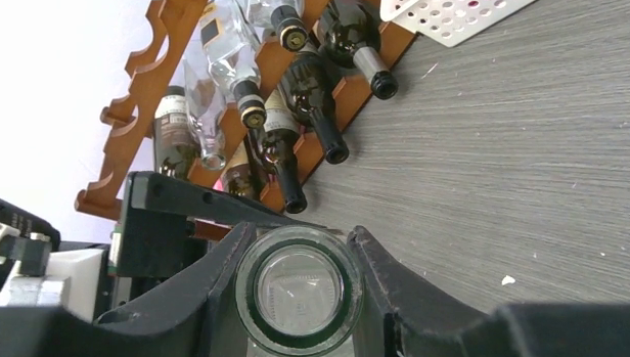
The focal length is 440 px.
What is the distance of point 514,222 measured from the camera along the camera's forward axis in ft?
1.10

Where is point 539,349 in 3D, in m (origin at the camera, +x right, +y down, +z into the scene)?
(0.017, 0.013, 0.033)

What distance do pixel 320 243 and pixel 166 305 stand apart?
0.140 feet

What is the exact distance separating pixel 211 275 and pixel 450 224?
32.4cm

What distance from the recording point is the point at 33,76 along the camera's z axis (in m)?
0.73

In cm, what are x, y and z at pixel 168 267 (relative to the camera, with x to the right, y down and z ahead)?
(-9.2, 5.6, 27.7)

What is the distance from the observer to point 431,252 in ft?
1.30

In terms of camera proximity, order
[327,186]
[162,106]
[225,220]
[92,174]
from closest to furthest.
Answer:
[225,220] < [327,186] < [162,106] < [92,174]

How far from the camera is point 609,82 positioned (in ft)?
1.00

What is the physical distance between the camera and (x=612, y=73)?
1.002ft

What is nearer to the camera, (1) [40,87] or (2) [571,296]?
(2) [571,296]

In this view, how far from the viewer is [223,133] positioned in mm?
551

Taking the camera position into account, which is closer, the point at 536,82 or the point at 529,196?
the point at 529,196

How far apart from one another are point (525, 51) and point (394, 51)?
0.17 meters

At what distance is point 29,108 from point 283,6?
53.0 cm

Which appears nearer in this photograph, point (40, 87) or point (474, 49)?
point (474, 49)

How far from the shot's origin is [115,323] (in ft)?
0.23

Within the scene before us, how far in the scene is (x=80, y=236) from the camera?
0.79 meters

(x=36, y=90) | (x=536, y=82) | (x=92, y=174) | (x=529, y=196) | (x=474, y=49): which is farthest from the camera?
(x=92, y=174)

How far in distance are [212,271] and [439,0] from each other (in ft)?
1.19

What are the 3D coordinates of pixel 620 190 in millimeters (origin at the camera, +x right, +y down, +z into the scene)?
(192, 8, 278)

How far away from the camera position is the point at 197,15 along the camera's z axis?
1.463 feet

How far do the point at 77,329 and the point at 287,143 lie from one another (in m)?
0.58
